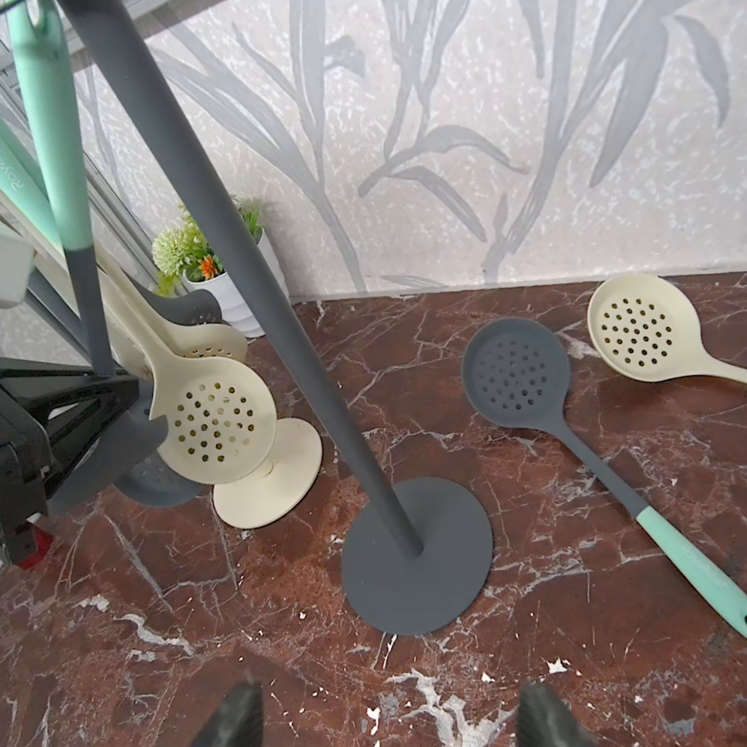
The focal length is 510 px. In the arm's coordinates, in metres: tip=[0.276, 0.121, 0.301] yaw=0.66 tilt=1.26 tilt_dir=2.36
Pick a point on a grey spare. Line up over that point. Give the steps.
Grey spare: at (515, 376)
Where the gripper would land: below the picture
Gap right in the picture ≈ 0.031 m
Gap up in the picture ≈ 0.345 m
Picture right, in the arm's axes = (cos(yaw), sin(yaw)) = (cos(0.66), sin(0.66)) = (0.790, 0.613)
Picture up, in the arm's axes = (-sin(yaw), cos(yaw)) = (-0.613, 0.790)
Move = gap right * picture right + gap up * picture up = 0.031 * (0.790, 0.613) + 0.345 * (-0.613, 0.790) = (-0.187, 0.292) m
New position = tip + move = (0.276, 0.121) + (-0.187, 0.292) = (0.089, 0.413) m
Distance to move = sqrt((-0.187)^2 + 0.292^2) = 0.347 m
Lined up to begin with (within 0.02 m)? 0.347 >= 0.02, so no
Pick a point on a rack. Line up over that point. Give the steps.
Rack: at (226, 219)
Where the gripper would land: below the picture
Gap right in the picture ≈ -0.069 m
Gap up in the picture ≈ 0.188 m
Picture right, in the arm's axes = (cos(yaw), sin(yaw)) = (cos(0.66), sin(0.66)) = (0.790, 0.613)
Picture up, in the arm's axes = (-sin(yaw), cos(yaw)) = (-0.613, 0.790)
Move = gap right * picture right + gap up * picture up = -0.069 * (0.790, 0.613) + 0.188 * (-0.613, 0.790) = (-0.170, 0.106) m
New position = tip + move = (0.276, 0.121) + (-0.170, 0.106) = (0.106, 0.227) m
Distance to move = sqrt((-0.170)^2 + 0.106^2) = 0.200 m
Lined up to begin with (within 0.02 m)? 0.200 >= 0.02, so no
